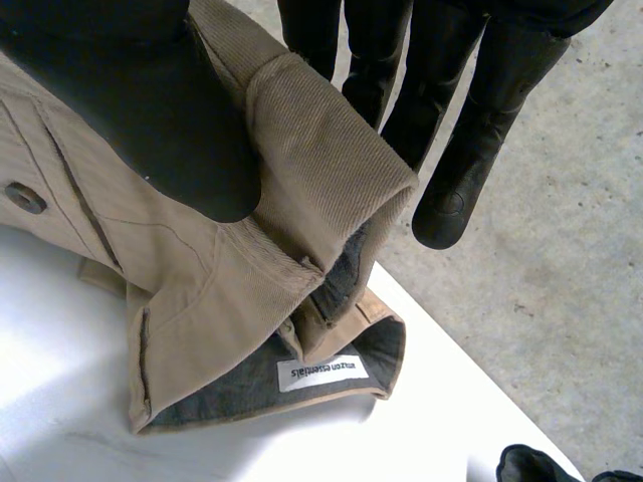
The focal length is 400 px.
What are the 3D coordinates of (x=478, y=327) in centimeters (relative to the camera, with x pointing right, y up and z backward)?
(24.4, -13.7, -59.9)

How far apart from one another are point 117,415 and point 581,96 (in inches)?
24.20

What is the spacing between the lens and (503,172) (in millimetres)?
563

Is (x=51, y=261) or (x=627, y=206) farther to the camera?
(x=627, y=206)

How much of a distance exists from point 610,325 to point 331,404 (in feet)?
1.47

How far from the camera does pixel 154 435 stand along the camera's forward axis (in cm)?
19.4

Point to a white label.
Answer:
(322, 373)

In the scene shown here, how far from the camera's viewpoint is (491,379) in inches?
23.54

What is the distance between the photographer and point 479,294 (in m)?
0.59

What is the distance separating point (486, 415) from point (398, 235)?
0.28 metres

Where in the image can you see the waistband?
(300,170)

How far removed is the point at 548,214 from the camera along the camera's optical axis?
1.792ft

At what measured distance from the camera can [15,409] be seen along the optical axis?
16.4 centimetres

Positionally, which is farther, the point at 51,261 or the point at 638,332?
the point at 638,332

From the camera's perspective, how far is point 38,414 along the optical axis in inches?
6.61

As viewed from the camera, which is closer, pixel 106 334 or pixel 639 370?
pixel 106 334

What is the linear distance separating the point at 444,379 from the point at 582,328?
0.749ft

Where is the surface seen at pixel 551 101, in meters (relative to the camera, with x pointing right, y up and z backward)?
(0.315, 0.184, -0.531)

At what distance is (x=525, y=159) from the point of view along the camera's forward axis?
550 mm
